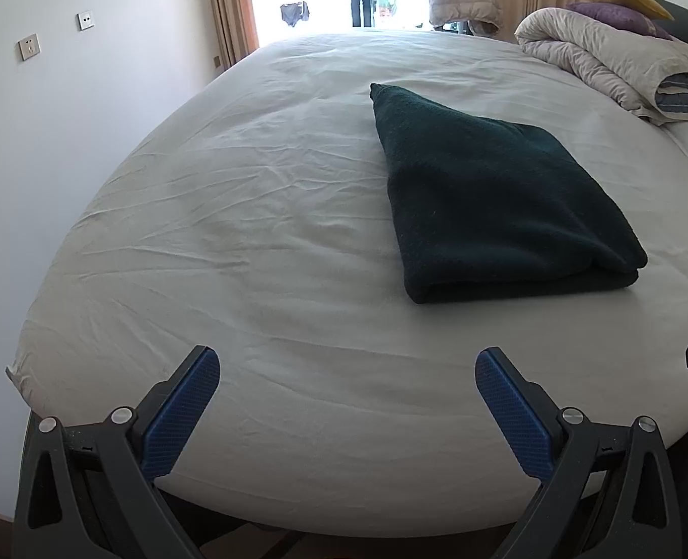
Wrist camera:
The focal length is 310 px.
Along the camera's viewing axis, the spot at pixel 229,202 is 24.6 centimeters out.
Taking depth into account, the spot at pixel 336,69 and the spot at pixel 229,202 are 45.2 centimeters apart.
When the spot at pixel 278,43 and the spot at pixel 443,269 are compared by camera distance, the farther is the spot at pixel 278,43.
